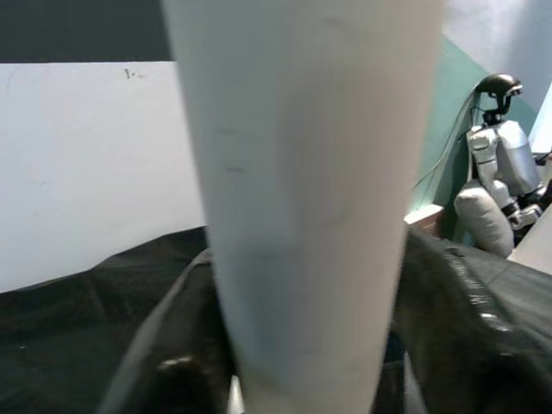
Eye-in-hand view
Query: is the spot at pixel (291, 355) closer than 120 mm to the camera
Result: Yep
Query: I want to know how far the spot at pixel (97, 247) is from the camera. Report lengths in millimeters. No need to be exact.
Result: 544 mm
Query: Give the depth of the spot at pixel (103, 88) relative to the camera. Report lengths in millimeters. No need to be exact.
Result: 473 mm
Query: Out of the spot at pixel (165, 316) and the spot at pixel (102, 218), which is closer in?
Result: The spot at pixel (165, 316)
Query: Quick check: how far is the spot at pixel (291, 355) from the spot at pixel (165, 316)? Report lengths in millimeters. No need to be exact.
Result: 23 mm
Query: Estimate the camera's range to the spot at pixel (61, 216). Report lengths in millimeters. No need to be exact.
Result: 499 mm
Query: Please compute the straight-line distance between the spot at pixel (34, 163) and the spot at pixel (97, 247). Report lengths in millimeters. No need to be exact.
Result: 155 mm
